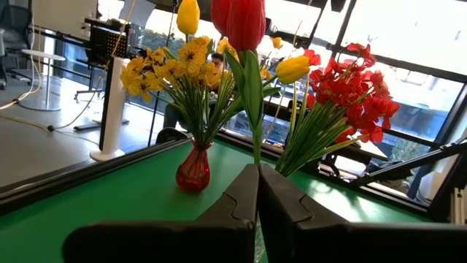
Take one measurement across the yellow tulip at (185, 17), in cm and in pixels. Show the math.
Physical size ≈ 3.1 cm
Opposite edges: (177, 17), (199, 17)
Apparent size = 199 − 177 = 22 px
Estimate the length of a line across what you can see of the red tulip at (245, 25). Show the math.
Physical size ≈ 3.0 cm
Opposite edges: (227, 25), (265, 25)
Apparent size = 265 − 227 = 38 px
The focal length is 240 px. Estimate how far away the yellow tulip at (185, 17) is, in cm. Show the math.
Depth = focal length × physical size ÷ apparent size = 240 × 3.1 ÷ 22 = 33.8 cm
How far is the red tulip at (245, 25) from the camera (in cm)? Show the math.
Depth = focal length × physical size ÷ apparent size = 240 × 3.0 ÷ 38 = 18.9 cm
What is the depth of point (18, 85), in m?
3.382
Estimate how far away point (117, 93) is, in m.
1.977
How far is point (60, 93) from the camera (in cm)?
346.9
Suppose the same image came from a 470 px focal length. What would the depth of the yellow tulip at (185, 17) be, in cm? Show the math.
Depth = focal length × physical size ÷ apparent size = 470 × 3.1 ÷ 22 = 66.2 cm
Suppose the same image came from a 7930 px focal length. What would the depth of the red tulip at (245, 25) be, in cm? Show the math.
Depth = focal length × physical size ÷ apparent size = 7930 × 3.0 ÷ 38 = 626.1 cm
